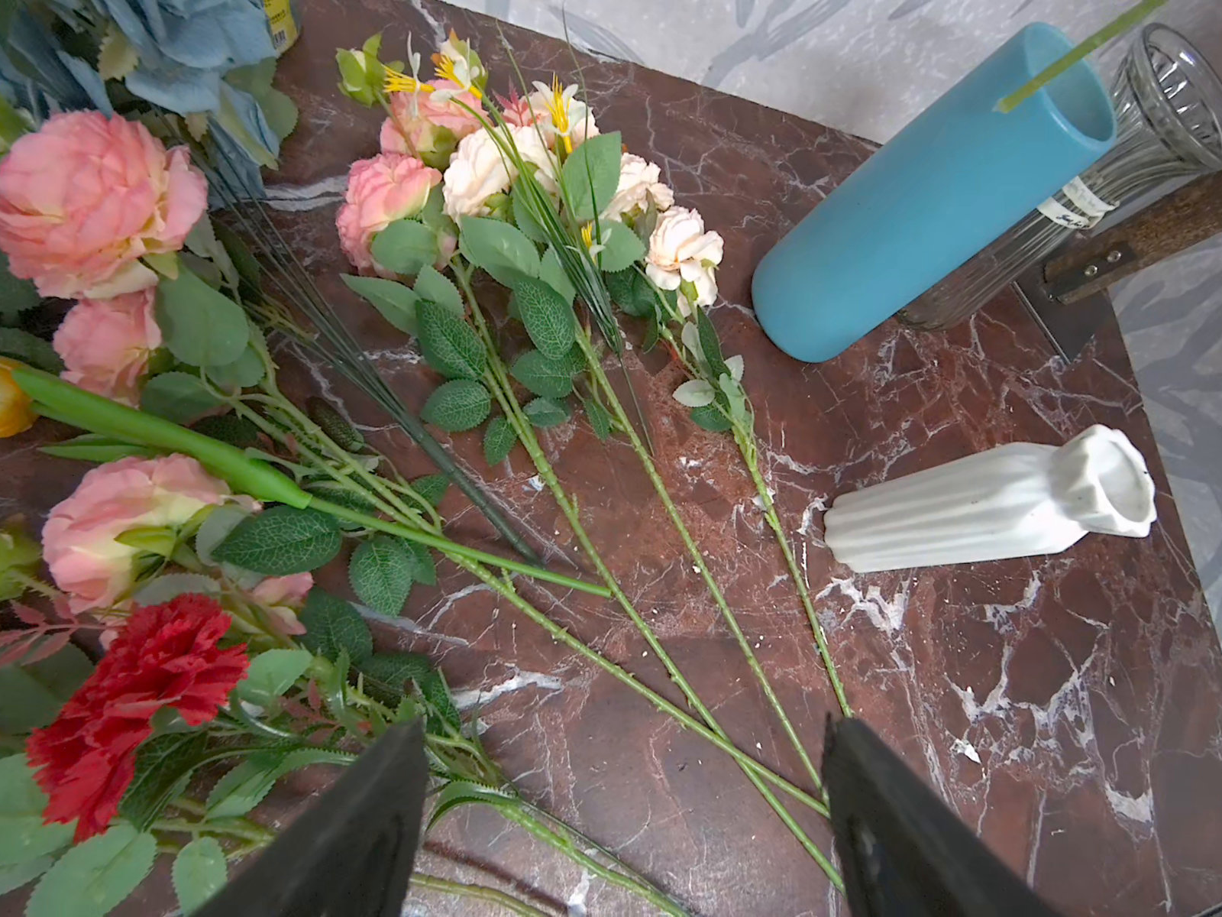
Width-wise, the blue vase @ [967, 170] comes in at 82 mm.
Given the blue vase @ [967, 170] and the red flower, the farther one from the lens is the blue vase.
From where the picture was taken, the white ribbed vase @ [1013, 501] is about 274 mm away.
